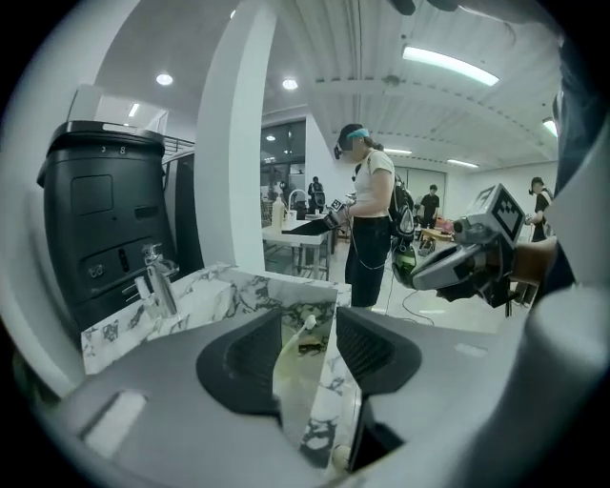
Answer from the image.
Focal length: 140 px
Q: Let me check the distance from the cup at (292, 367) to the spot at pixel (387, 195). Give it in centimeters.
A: 84.9
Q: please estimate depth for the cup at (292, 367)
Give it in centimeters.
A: 27.6
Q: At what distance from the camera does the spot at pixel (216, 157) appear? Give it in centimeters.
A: 45.7
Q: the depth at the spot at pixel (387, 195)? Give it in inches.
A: 27.9
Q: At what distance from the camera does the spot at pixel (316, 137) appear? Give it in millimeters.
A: 4058
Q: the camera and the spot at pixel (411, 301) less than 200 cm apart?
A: Yep.
